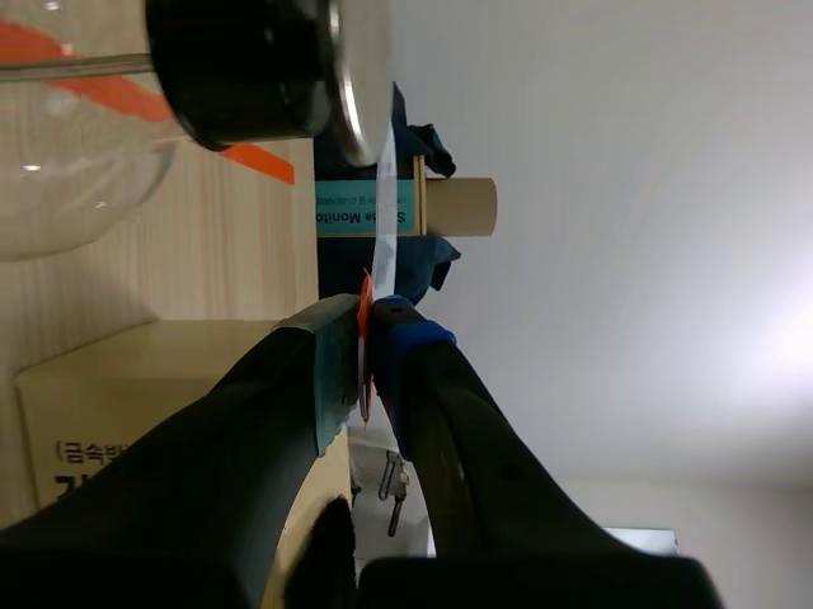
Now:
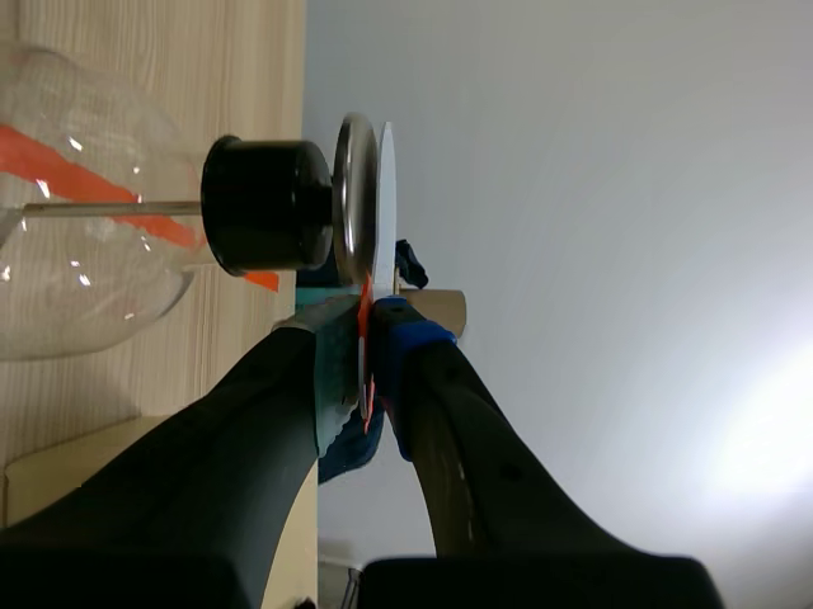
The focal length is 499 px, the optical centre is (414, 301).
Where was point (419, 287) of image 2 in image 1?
[446, 176]
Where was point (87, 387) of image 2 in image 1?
[91, 291]
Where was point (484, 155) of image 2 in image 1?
[518, 22]
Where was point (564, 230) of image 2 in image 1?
[605, 108]
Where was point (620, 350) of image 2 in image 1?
[658, 240]
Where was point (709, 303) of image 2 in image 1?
[761, 188]
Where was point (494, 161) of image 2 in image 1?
[529, 29]
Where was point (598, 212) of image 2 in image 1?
[645, 86]
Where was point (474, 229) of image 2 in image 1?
[505, 110]
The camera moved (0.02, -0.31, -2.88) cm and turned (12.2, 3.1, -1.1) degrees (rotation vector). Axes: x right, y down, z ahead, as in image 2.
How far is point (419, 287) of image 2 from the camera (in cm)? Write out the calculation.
Match in image 1: (446, 176)
Lens distortion: small
Corrected for the turn = (446, 176) rotated by (-12.2, -3.1, 1.1) degrees = (420, 285)
Shift in y = 285 - 287 = -2 px, too small to triangulate
Estimated depth ≈ 72.9 cm
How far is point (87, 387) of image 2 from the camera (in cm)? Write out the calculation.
Match in image 1: (91, 291)
Lens distortion: small
Corrected for the turn = (91, 291) rotated by (-12.2, -3.1, 1.1) degrees = (44, 393)
Shift in x = 44 - 87 = -43 px
Pixels from centre = 44 - 414 = -370 px
Depth = (focal length * move right - pixels from centre * move ahead) / shift = (499 * 0.02 - (-370) * (-2.88)) / (-43) = (9.98 - 1065.6) / (-43) = -1055.62 / (-43) = 24.5 cm
